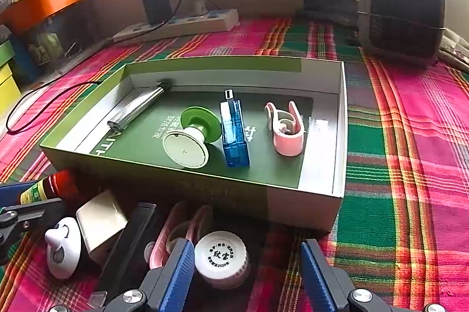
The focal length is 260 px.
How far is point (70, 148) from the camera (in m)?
0.215
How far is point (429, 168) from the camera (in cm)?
16.3
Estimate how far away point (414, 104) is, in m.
0.217
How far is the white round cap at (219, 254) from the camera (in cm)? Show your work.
Real span ≈ 3.0 cm
Opposite edges: (213, 231), (230, 288)
Span in the image = sqrt((230 - 213)^2 + (288 - 231)^2) = 59 px
Distance from the camera = focal length * real span / span in the image = 260 * 3.0 / 59 = 13.2 cm
